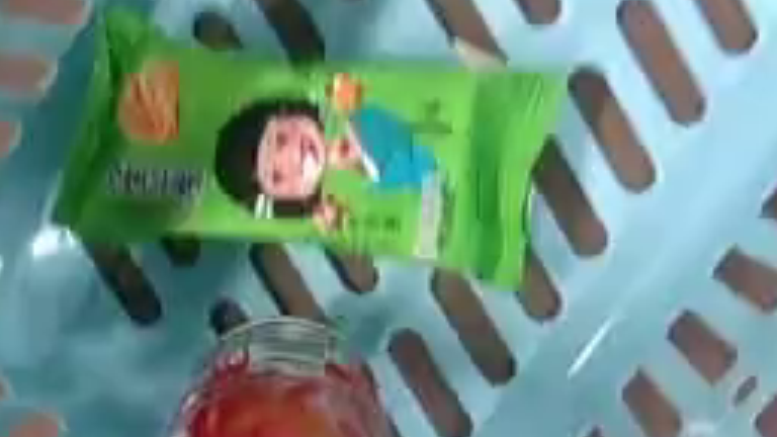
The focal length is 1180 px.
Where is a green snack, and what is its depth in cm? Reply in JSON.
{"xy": [399, 159], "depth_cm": 28.9}
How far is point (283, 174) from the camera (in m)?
0.295
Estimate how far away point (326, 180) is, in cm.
29.3
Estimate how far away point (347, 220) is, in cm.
29.3
